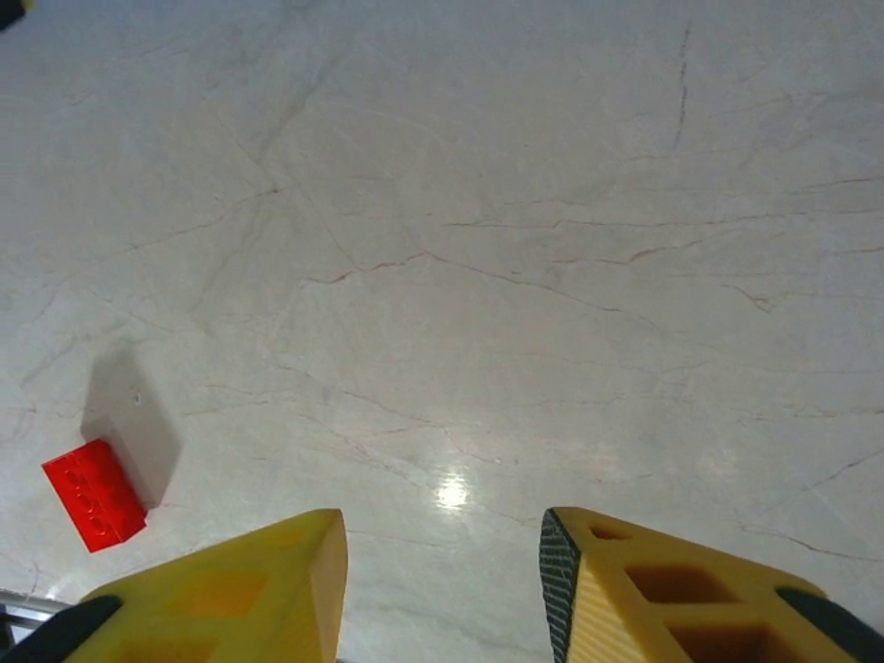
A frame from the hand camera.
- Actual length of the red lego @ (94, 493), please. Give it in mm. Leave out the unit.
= 62
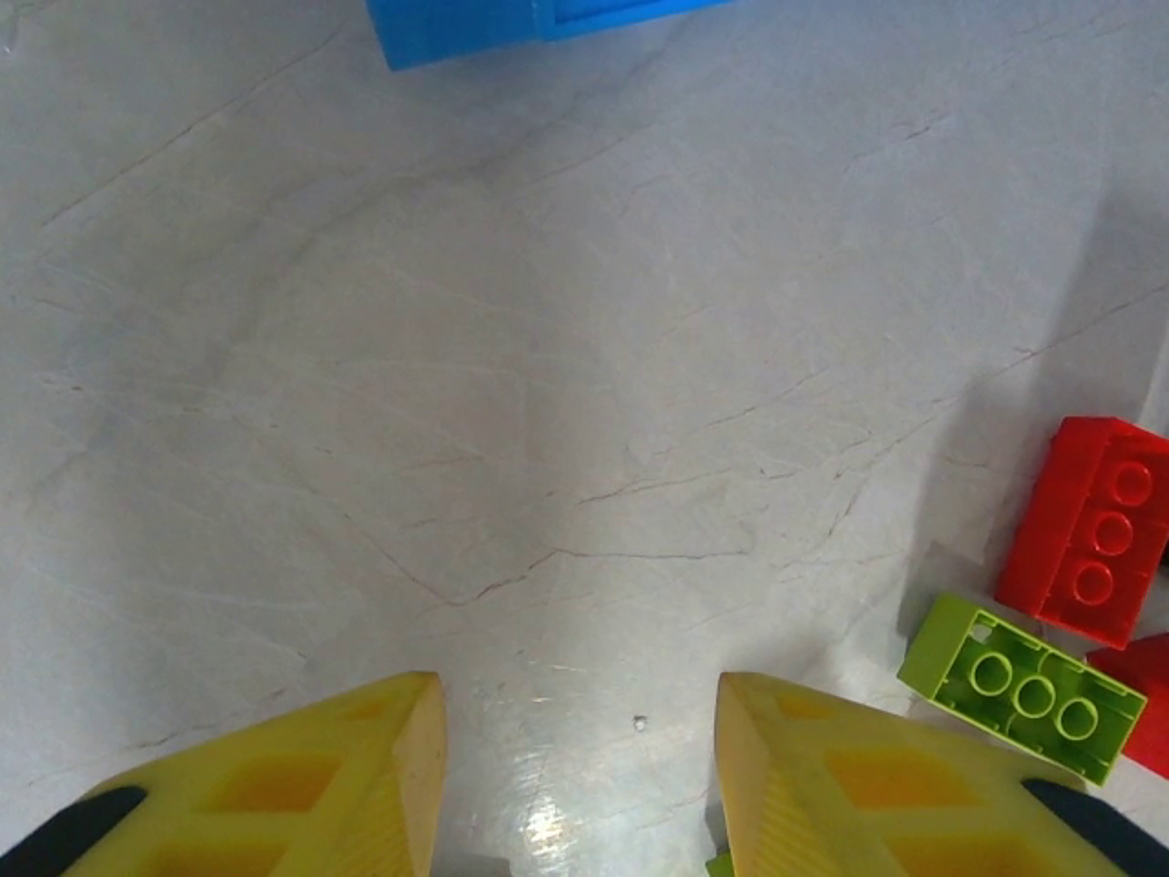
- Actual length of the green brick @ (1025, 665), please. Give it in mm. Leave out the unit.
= 68
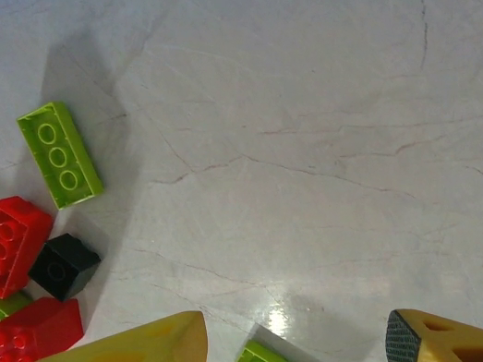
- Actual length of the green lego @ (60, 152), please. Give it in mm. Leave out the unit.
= 64
